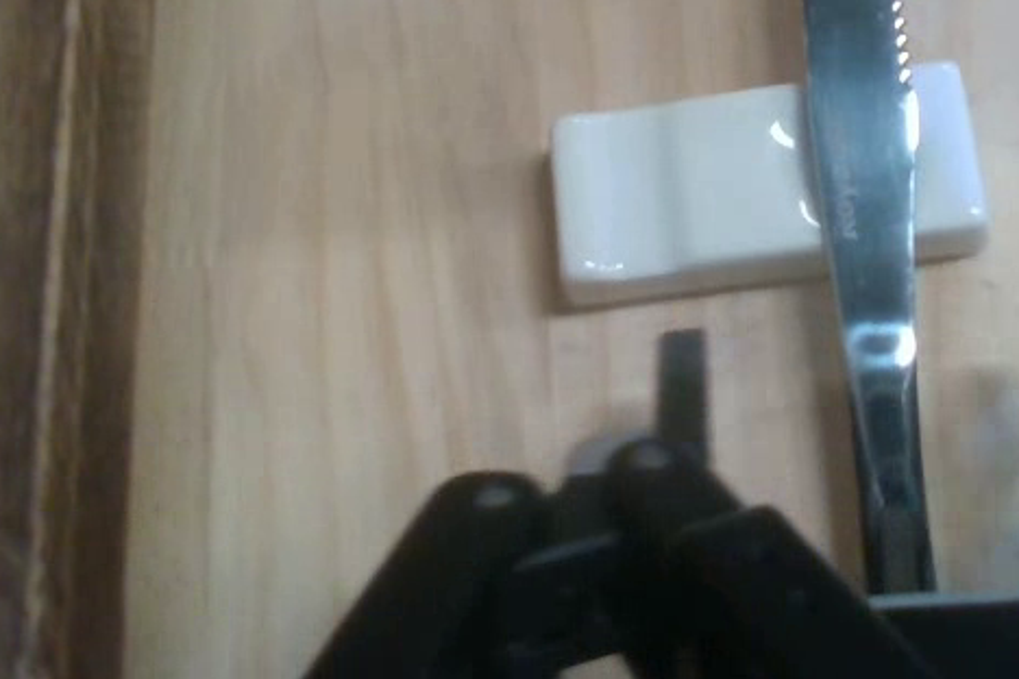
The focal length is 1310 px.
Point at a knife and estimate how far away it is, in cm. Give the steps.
Location: (861, 103)
Endpoints: (813, 163), (913, 157)
Size in the image = √((913 - 813)² + (163 - 157)²) = 100 px
Actual size ≈ 1.7 cm
Depth = focal length × actual size / size in the image = 1310 × 1.7 / 100 = 22.3 cm
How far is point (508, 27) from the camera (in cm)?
25.7
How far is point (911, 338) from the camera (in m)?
0.21
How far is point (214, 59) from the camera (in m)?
0.26
